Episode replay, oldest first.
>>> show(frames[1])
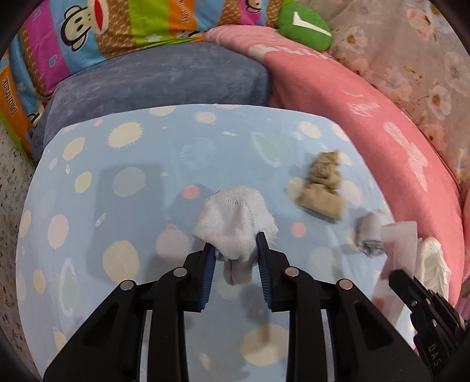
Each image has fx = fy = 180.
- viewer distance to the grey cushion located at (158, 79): 36.0cm.
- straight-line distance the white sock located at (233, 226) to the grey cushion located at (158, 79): 43.4cm.
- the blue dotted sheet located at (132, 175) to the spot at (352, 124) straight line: 47.5cm.
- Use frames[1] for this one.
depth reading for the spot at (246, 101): 56.0cm.
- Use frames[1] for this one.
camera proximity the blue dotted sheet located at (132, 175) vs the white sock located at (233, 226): The white sock.
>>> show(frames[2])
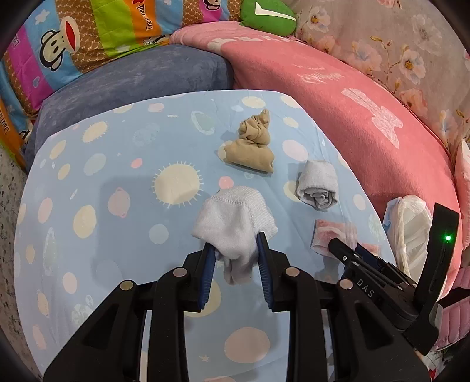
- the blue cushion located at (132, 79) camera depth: 40.3cm.
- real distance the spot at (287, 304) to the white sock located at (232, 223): 6.2cm.
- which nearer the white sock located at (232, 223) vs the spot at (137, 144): The white sock located at (232, 223).
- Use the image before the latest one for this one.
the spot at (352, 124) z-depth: 36.2cm.
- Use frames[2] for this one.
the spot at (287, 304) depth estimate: 6.4cm.
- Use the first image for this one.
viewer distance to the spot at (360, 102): 39.8cm.
